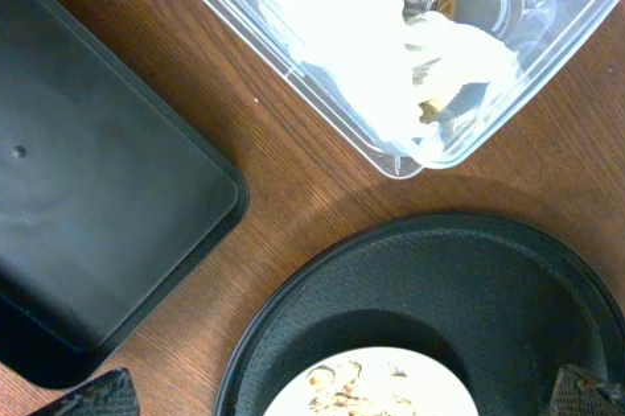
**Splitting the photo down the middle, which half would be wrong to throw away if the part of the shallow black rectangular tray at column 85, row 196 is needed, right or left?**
left

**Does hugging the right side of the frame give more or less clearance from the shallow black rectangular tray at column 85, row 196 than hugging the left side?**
more

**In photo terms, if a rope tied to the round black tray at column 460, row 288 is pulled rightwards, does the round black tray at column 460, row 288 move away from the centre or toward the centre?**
away from the centre

